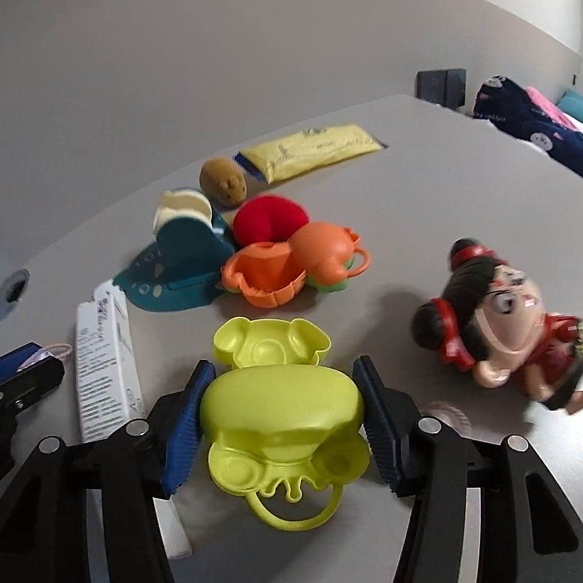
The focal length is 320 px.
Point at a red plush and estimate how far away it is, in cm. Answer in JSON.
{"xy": [271, 219], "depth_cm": 19.2}
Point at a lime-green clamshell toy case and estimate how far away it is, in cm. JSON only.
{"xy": [280, 416], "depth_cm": 8.7}
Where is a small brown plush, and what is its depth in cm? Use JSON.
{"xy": [223, 179], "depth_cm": 22.4}
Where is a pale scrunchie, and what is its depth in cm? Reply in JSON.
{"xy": [447, 412], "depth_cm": 11.9}
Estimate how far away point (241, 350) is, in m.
0.125
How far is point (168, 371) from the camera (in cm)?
15.8
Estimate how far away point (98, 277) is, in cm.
21.5
